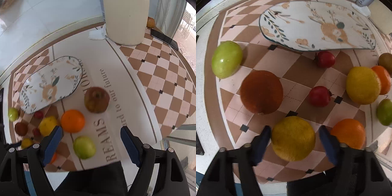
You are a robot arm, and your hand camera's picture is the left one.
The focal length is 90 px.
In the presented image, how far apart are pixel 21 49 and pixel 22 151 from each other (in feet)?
1.711

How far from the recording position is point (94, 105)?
8.25 inches

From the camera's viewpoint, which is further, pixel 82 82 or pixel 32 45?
pixel 32 45

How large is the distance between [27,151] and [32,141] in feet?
0.878

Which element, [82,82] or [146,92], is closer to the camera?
[146,92]

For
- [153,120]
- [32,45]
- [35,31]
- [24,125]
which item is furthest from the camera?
[32,45]

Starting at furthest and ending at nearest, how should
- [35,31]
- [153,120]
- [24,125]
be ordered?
[35,31]
[24,125]
[153,120]

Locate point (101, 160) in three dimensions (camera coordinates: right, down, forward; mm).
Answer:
(13, 173, 215)

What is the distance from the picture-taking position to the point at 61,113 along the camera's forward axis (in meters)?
0.266

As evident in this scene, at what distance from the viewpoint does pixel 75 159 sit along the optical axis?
22.3 cm

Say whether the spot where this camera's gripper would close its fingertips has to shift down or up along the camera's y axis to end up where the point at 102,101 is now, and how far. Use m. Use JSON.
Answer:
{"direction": "up", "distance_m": 0.034}

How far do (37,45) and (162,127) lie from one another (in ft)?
2.043

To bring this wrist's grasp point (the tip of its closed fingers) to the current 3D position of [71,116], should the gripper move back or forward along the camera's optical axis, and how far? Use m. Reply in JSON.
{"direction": "forward", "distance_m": 0.090}

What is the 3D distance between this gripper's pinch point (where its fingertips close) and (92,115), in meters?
0.127

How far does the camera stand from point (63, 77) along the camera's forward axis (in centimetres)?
28.9

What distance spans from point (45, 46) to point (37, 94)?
0.270m

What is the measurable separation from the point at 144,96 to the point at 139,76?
0.217 ft

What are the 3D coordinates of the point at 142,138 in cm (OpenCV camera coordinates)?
(12.5, 10.8, 21.8)

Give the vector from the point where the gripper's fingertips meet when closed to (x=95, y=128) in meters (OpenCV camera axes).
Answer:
(0.003, 0.039, 0.116)

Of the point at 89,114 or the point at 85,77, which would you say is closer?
the point at 89,114

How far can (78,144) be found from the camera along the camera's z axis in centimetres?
19.5

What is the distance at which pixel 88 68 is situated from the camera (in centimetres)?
29.5

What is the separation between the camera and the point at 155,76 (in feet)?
0.850

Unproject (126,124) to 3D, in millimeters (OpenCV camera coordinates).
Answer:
(77, 69, 236)

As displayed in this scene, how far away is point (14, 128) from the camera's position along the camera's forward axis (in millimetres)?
276

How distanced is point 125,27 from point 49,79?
317mm

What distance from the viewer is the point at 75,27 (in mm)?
353
